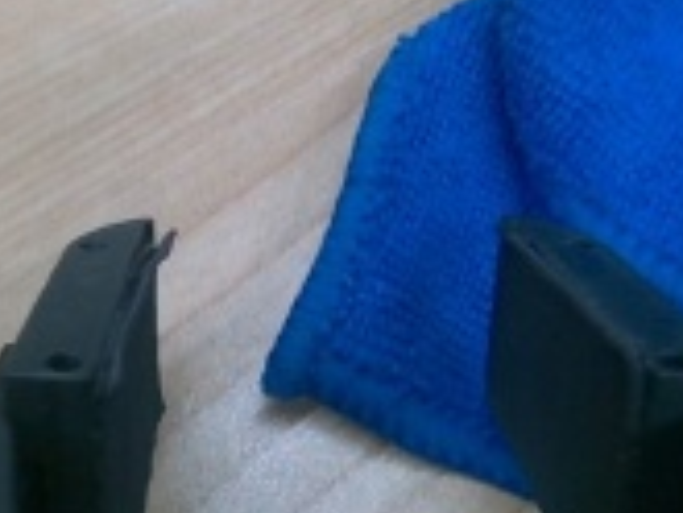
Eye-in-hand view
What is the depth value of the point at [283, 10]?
Maybe 14.6 cm.
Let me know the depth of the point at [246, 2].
Approximately 14.6 cm.
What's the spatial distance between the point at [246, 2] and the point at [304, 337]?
About 6.2 cm apart.
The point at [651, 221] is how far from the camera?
That's 10.5 cm.
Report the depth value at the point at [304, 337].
About 11.4 cm from the camera.
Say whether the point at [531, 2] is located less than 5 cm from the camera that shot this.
no
